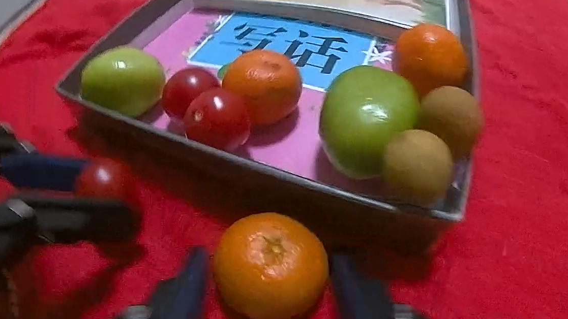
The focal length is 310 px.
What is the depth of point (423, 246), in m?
0.108
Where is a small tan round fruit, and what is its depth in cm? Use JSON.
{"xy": [417, 168], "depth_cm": 8.5}
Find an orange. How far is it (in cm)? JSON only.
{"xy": [270, 264], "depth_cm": 9.8}
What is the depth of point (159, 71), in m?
0.160
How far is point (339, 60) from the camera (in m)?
0.181
